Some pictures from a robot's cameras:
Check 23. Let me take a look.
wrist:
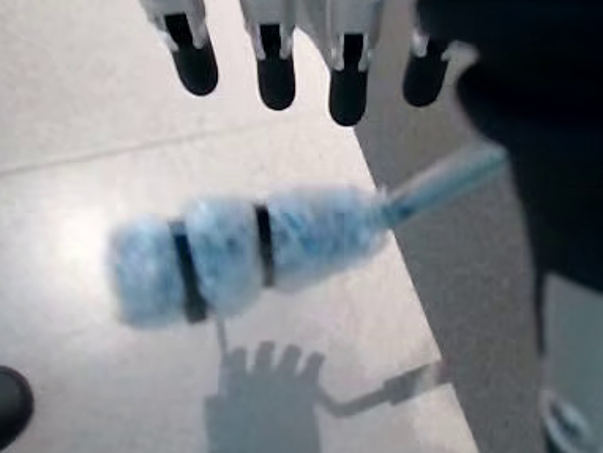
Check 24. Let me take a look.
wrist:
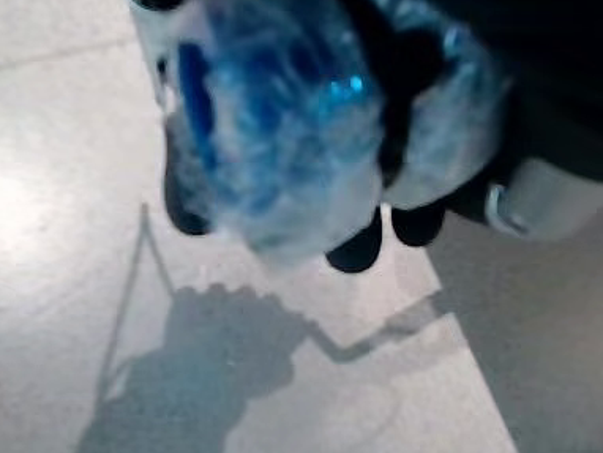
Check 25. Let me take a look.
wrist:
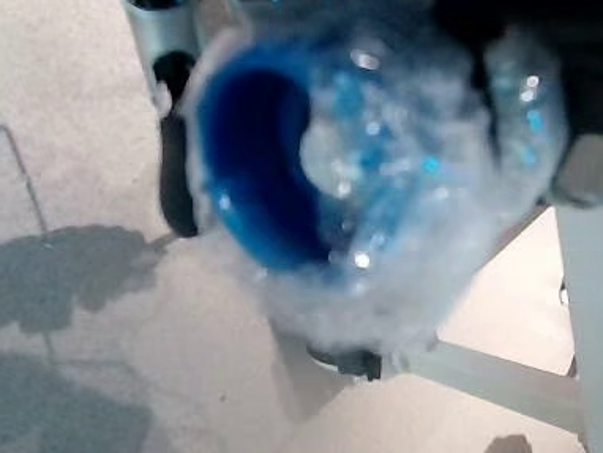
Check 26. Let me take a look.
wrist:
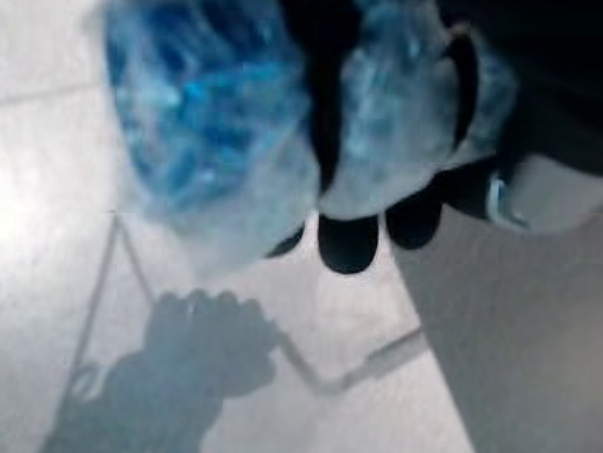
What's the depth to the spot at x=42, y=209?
roughly 384 mm
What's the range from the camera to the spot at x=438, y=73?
roughly 81 mm
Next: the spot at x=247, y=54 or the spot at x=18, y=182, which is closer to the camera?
the spot at x=247, y=54
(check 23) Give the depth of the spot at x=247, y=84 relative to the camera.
roughly 582 mm
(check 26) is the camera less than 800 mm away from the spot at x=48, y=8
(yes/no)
yes
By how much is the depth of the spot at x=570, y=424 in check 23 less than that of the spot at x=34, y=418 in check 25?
431 mm
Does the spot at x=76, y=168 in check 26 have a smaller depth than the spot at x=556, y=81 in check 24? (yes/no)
no
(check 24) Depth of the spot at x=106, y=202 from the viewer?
roughly 381 mm
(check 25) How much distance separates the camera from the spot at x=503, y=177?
roughly 77 mm
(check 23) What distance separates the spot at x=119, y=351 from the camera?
roughly 441 mm
